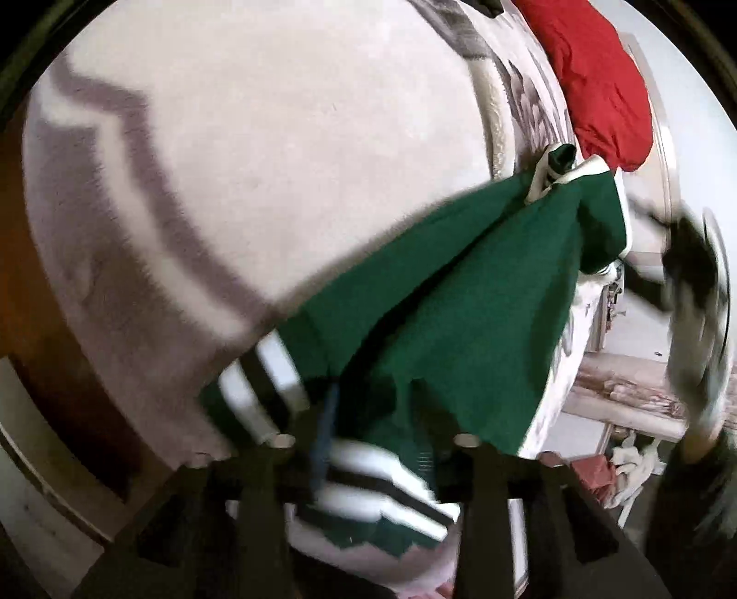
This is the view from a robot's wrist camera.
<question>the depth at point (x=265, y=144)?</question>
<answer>Close to 4.3 inches.</answer>
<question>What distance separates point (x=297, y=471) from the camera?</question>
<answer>Roughly 2.7 inches.</answer>
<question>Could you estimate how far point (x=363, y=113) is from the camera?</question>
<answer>Close to 5.4 inches.</answer>
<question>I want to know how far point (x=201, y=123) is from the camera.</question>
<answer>Roughly 3.5 inches from the viewpoint.</answer>
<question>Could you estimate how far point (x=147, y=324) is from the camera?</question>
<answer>3.7 inches from the camera.</answer>
